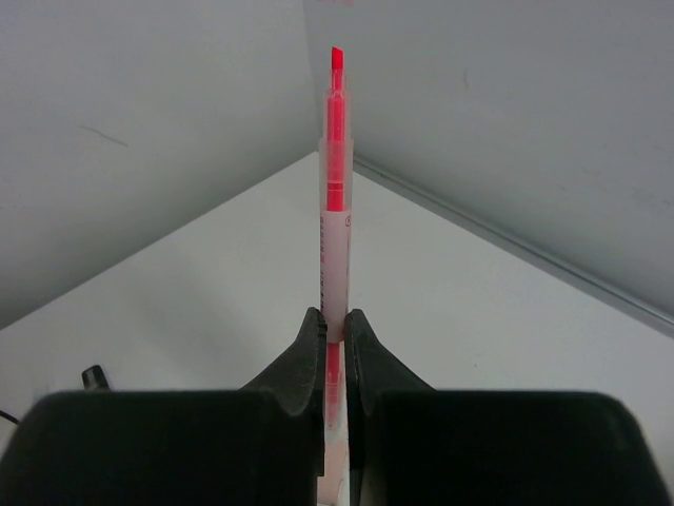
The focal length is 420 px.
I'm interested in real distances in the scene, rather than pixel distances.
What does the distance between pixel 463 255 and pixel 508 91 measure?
24.4 centimetres

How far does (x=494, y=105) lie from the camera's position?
2.004 ft

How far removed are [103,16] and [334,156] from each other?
666 millimetres

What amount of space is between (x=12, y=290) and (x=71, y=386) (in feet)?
0.92

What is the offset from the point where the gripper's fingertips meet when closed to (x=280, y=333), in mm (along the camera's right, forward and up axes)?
(-82, 414, -82)

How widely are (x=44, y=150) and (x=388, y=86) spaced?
567 mm

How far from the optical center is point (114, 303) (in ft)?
2.05

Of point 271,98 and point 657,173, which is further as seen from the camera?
point 271,98

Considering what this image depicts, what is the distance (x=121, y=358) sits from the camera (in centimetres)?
55.3

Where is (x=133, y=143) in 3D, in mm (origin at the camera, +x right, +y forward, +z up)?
(-359, 706, 192)

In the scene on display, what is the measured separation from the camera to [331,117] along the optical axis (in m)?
0.11

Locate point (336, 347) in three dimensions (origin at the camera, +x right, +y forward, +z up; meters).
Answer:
(-0.002, 0.139, -0.031)

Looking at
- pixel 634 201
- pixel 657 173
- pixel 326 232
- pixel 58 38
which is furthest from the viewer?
pixel 58 38

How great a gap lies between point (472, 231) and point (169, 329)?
49.7cm

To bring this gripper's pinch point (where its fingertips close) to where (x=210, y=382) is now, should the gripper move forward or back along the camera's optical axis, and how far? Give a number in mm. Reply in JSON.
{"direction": "forward", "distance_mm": 370}

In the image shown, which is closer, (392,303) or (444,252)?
(392,303)

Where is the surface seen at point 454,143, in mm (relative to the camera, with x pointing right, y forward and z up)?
(190, 702, 190)

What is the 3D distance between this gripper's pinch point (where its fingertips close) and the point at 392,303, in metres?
0.44

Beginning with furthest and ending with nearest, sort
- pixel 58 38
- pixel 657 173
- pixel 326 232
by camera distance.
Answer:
pixel 58 38, pixel 657 173, pixel 326 232

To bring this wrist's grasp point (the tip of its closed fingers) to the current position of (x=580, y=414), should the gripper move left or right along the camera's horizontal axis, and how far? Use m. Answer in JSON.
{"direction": "right", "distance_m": 0.021}

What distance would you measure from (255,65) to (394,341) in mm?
585

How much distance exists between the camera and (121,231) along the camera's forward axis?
0.77 m

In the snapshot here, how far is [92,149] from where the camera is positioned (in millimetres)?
666

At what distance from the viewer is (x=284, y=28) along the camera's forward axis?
79.4 centimetres

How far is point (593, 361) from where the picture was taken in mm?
497

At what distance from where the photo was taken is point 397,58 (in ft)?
2.29

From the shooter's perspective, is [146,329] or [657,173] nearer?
[657,173]
